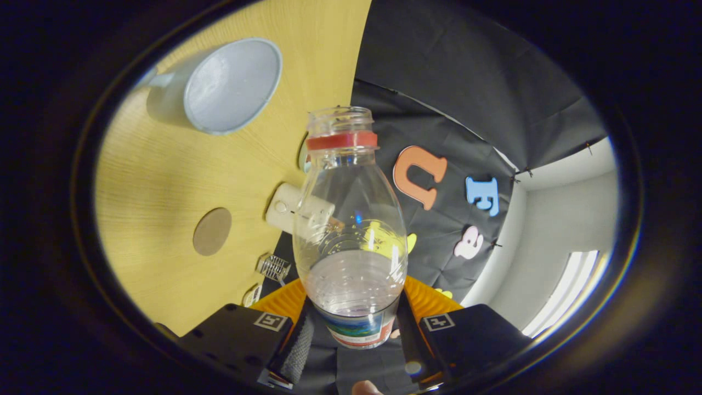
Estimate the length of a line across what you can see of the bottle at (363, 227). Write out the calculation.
Real size ~ 5.7 cm
Edges: (293, 227), (405, 227)
Size in the image = 405 - 293 = 112 px
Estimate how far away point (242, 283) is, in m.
0.532
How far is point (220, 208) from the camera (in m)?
0.315
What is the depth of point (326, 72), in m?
0.406
